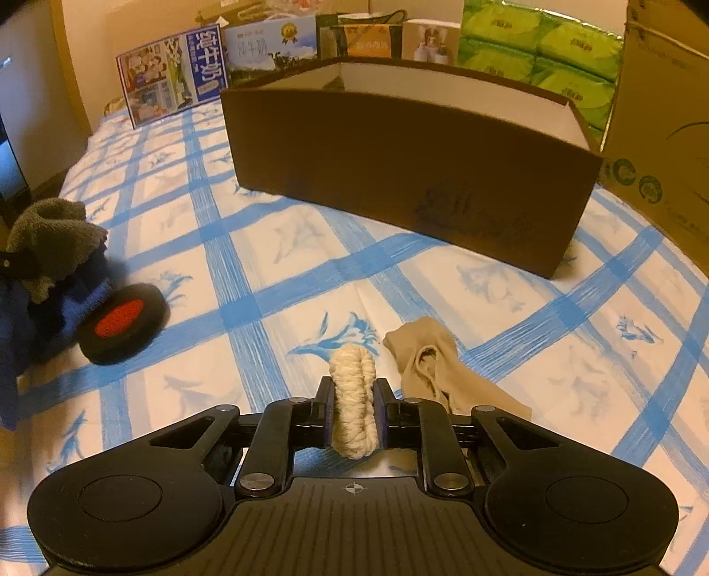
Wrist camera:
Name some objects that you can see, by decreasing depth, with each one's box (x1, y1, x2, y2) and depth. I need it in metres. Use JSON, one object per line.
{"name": "green tissue pack", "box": [457, 38, 535, 83], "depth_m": 0.393}
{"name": "green tissue pack", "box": [531, 57, 615, 130], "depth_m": 0.312}
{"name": "black round object", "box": [78, 284, 168, 365], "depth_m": 0.212}
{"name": "brown open box", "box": [222, 57, 602, 278], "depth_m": 0.203}
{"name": "beige cloth", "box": [383, 317, 531, 420], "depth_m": 0.192}

